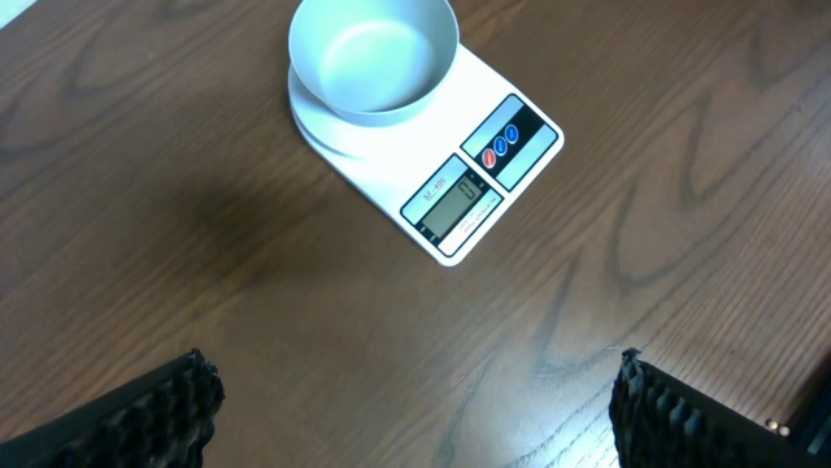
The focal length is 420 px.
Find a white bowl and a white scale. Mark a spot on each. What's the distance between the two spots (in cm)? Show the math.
White bowl: at (373, 47), depth ≈ 34.3 cm
White scale: at (443, 168), depth ≈ 34.0 cm
Offset in the image plane ≈ 11.5 cm
Depth offset = 34.3 - 34.0 = 0.3 cm
Total distance = sqrt(offset in the image plane^2 + depth offset^2) = sqrt(11.5^2 + 0.3^2) = 11.5 cm
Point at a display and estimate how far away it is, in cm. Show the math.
Position in the image: (462, 195)
Edge pixels: (430, 230), (474, 183)
Size in pixels = sqrt((474 - 430)^2 + (230 - 183)^2) = 64 px
Real size ≈ 5.3 cm
Distance from the camera = focal length * real size / size in pixels = 420 * 5.3 / 64 = 34.8 cm
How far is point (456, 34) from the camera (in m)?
0.295
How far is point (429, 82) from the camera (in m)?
0.329
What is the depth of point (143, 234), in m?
0.352
